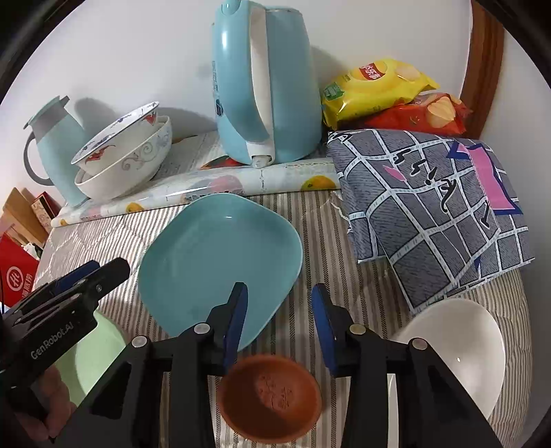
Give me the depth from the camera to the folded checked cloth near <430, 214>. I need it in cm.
About 15 cm.

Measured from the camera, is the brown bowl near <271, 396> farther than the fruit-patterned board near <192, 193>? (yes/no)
no

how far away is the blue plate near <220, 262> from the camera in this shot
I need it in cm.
Approximately 20 cm.

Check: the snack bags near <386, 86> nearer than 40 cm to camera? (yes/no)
yes

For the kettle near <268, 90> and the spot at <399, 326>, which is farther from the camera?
My answer is the kettle near <268, 90>.

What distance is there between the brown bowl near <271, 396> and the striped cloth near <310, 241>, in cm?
Looks like 15 cm.

